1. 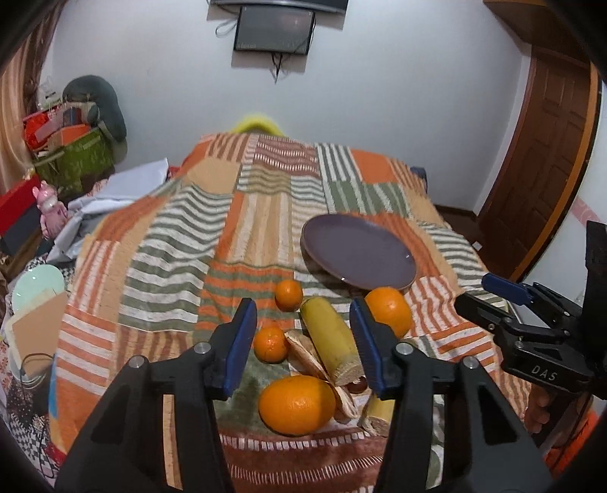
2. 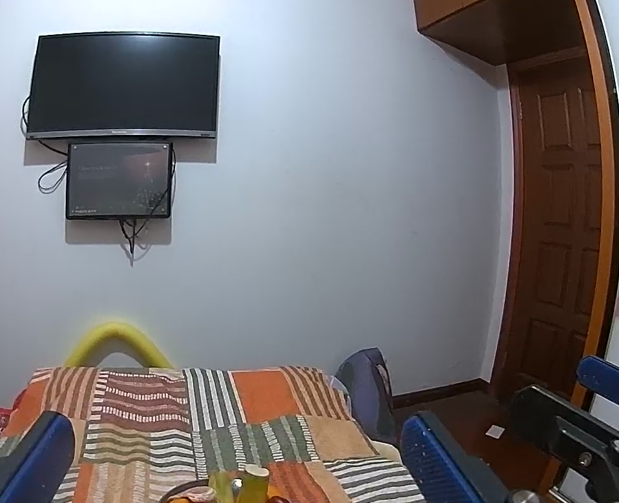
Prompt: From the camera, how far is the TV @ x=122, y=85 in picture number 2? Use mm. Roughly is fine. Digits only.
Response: 1282

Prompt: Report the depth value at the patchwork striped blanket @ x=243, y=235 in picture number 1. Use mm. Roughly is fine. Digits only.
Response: 344

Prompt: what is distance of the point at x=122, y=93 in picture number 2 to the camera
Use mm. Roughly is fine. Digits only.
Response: 1286

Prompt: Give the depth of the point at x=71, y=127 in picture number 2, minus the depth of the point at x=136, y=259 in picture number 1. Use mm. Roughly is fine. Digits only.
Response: 965

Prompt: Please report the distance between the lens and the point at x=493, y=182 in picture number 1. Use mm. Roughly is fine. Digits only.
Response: 1627

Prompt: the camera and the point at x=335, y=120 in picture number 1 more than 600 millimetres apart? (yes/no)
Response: yes

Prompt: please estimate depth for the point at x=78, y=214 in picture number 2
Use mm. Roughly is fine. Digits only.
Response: 1249

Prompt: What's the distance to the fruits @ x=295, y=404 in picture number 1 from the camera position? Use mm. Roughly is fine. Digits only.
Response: 147

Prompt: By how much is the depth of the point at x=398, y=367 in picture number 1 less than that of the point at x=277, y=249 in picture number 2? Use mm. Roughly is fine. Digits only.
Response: 1594

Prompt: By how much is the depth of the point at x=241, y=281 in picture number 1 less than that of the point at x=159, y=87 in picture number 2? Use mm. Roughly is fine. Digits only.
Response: 1055

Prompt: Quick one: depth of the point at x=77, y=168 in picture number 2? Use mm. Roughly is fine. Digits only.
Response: 1234

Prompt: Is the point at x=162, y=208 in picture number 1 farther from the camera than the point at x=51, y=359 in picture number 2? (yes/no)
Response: no

